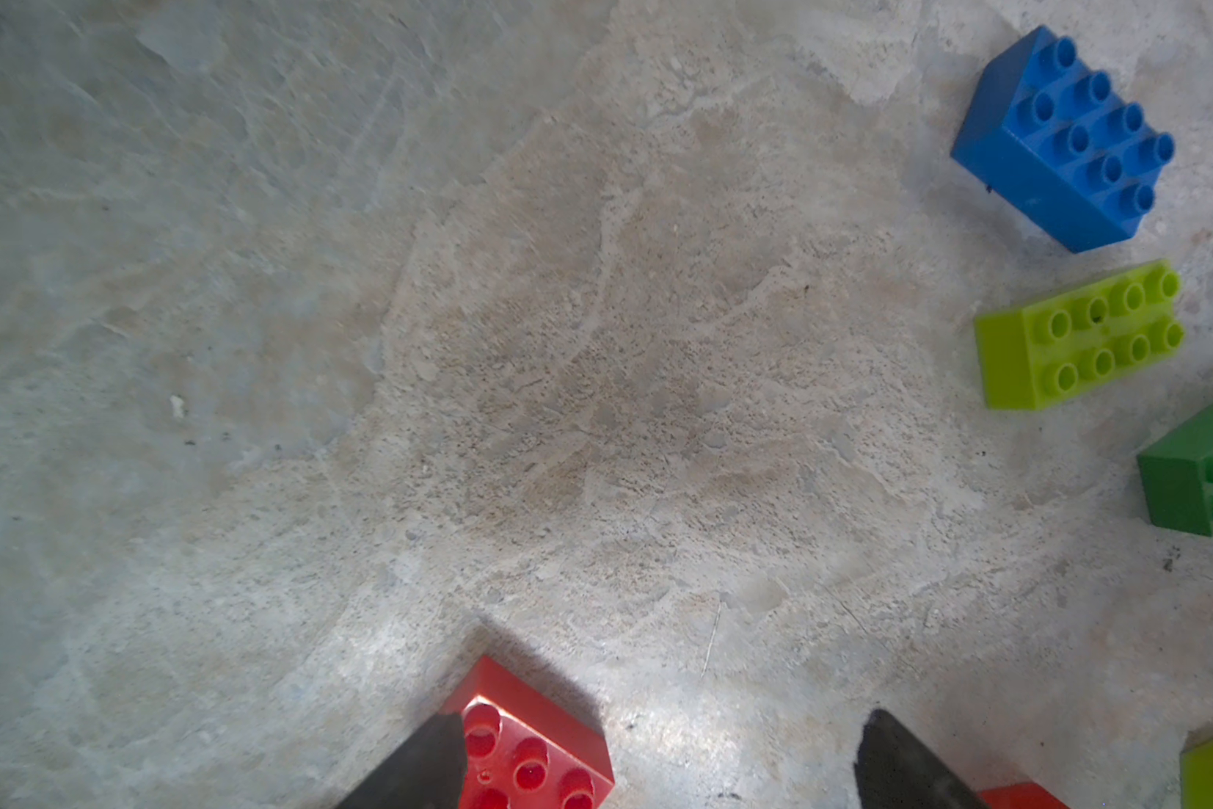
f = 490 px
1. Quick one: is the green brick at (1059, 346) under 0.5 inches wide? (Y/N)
N.
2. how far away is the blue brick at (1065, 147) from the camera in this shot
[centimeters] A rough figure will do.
15
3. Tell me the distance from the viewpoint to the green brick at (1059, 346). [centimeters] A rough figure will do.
16
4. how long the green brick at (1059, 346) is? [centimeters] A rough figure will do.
7
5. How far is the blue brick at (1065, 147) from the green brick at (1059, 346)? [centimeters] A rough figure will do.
5
